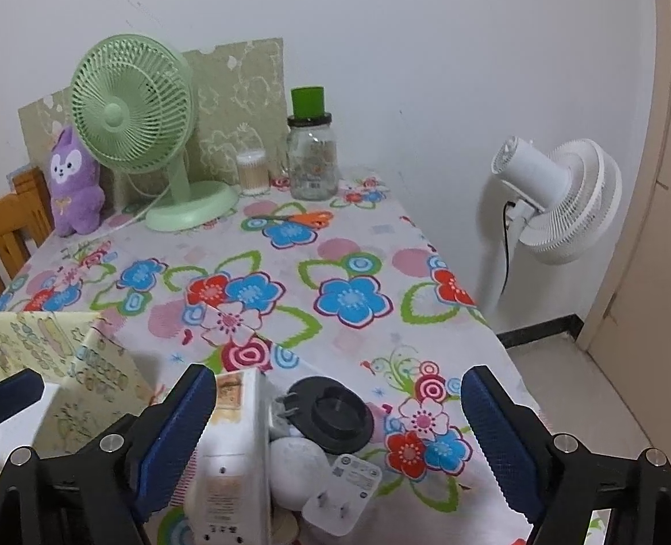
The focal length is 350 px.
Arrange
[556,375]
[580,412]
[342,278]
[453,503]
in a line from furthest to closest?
[556,375]
[580,412]
[342,278]
[453,503]

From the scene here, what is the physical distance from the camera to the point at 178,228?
1.739 feet

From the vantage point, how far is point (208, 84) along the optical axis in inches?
22.26

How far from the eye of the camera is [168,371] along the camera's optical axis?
0.296 metres

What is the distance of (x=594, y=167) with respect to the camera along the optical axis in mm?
517

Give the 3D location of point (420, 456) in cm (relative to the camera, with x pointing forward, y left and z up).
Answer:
(22.4, -6.1, -13.2)

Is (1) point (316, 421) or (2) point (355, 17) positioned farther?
(2) point (355, 17)

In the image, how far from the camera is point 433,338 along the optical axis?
1.047 ft

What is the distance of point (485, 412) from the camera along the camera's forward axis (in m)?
0.091

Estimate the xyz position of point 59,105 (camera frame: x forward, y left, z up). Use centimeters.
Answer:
(50.0, 56.7, 34.3)

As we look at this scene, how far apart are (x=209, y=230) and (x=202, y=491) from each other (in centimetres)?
41.5

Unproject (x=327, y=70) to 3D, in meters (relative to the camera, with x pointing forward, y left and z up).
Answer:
(0.592, 0.015, 0.381)

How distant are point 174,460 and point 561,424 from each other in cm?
123.3

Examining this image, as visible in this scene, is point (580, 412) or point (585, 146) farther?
point (580, 412)

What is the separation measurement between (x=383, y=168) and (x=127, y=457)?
2.384ft

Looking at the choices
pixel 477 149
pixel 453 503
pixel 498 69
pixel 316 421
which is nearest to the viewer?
pixel 453 503

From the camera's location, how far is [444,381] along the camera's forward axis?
278 millimetres

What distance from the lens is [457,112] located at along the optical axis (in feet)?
2.202

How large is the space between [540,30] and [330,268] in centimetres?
73.4

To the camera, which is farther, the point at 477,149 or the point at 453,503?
the point at 477,149

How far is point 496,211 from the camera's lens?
0.828 m

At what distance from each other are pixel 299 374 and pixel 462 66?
67.3 cm

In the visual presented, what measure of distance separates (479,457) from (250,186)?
56.1 centimetres
